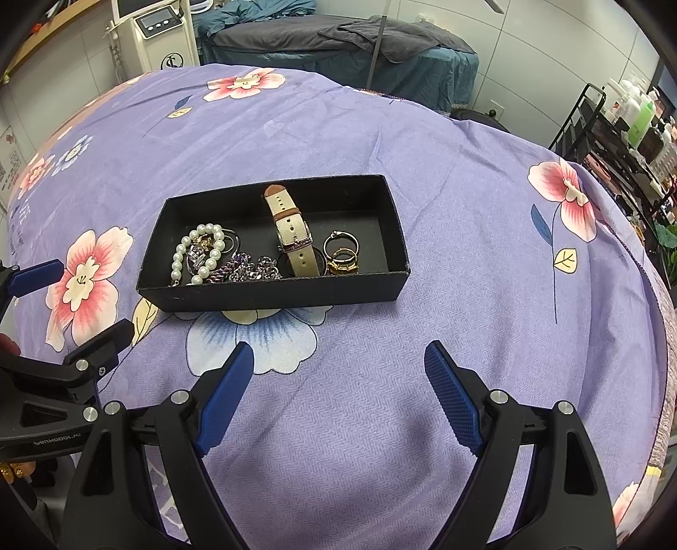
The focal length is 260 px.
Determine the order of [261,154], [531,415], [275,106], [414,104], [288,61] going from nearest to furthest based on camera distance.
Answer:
[531,415] < [261,154] < [275,106] < [414,104] < [288,61]

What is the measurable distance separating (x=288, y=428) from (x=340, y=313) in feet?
0.29

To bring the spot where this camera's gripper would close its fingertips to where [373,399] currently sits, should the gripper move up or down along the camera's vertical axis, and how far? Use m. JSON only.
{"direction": "down", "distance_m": 0.045}

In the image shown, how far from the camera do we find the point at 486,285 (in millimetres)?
191

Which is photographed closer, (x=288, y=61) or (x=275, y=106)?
(x=275, y=106)

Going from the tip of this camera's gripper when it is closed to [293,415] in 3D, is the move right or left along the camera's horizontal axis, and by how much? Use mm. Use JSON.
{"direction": "left", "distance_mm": 29}

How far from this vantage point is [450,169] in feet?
0.87

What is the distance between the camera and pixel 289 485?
0.12 metres

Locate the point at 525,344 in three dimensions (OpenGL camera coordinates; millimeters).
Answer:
(149, -56, -162)

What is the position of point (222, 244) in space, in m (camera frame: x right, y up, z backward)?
(-0.097, 0.024, -0.205)

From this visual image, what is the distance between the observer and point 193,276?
0.19 metres

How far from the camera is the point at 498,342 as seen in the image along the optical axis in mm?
165

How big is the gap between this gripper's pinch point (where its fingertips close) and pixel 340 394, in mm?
49

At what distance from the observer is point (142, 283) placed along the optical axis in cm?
15.6

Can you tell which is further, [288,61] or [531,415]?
[288,61]

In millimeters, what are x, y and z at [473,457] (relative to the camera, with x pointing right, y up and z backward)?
(91, -122, -123)

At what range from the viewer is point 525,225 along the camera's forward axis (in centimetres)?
22.3

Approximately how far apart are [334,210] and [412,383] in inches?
6.25

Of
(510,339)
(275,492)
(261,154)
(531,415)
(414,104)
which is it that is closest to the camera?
(531,415)

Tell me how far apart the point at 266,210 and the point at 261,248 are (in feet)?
0.12

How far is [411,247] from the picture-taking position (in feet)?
0.70

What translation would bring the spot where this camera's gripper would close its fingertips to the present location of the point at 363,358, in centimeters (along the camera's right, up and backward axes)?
(1.6, -2.1, -3.9)

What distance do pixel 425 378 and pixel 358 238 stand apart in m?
0.12

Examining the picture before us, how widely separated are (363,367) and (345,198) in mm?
139

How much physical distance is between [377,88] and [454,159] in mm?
656

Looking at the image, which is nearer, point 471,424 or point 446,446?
point 471,424

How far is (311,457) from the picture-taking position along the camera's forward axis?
0.13 meters
